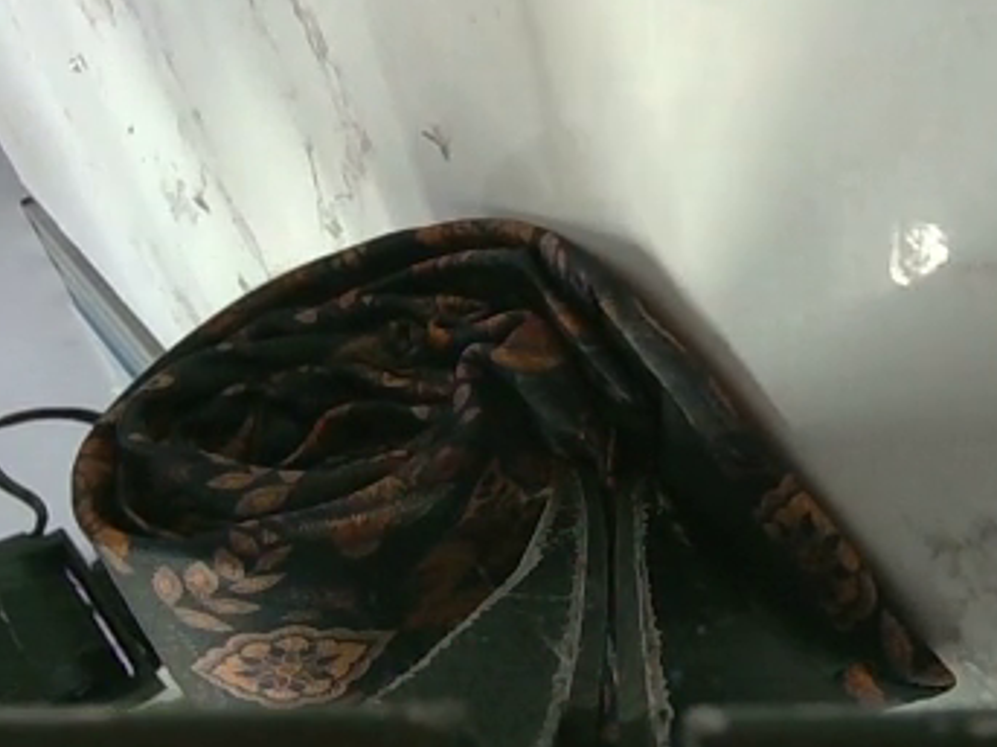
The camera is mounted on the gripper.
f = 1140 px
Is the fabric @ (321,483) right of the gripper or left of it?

Left, no doubt.

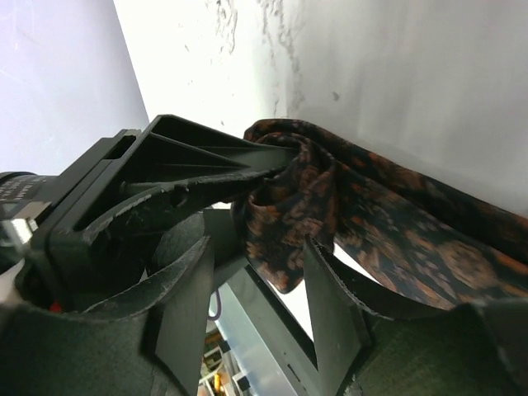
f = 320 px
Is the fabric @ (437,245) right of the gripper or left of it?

Right, no doubt.

